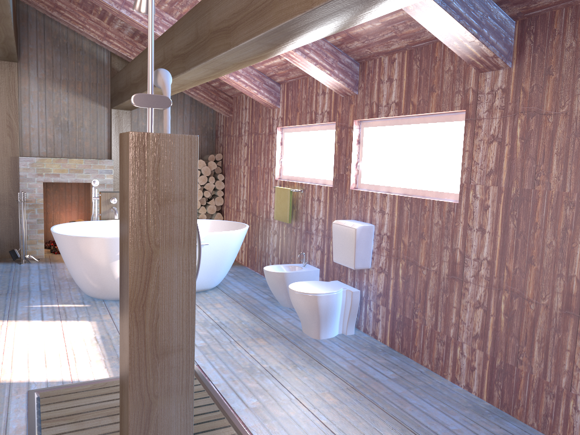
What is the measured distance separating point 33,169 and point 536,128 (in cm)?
585

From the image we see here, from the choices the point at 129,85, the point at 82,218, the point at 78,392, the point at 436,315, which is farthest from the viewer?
the point at 82,218

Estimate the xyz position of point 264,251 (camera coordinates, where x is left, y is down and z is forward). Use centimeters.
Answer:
(31, 40, 600)

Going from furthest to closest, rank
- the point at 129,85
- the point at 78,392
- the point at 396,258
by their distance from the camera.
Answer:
the point at 129,85 > the point at 396,258 > the point at 78,392

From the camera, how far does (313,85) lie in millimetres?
4852

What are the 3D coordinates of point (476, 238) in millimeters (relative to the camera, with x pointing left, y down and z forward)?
(-1135, 126, 3064)

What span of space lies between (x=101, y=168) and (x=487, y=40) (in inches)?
212

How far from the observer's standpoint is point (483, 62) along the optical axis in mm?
2876

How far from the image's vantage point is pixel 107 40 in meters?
6.10

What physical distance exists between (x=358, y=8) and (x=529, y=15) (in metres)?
1.33

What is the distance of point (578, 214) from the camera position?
97.7 inches

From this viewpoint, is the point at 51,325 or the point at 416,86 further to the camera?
the point at 51,325

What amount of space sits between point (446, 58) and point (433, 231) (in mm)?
1141

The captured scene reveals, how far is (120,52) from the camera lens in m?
6.19

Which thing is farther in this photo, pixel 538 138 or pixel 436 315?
pixel 436 315

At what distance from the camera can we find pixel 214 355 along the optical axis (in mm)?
3557

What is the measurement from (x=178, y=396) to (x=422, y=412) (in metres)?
1.52

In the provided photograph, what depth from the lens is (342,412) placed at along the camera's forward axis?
9.27 feet

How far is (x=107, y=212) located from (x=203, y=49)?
3.00 m

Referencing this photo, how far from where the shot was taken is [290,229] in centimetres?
536

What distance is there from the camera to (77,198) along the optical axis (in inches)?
311

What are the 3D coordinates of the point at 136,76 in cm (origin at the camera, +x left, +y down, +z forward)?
(157, -144, 514)

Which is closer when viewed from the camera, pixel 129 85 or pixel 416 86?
pixel 416 86
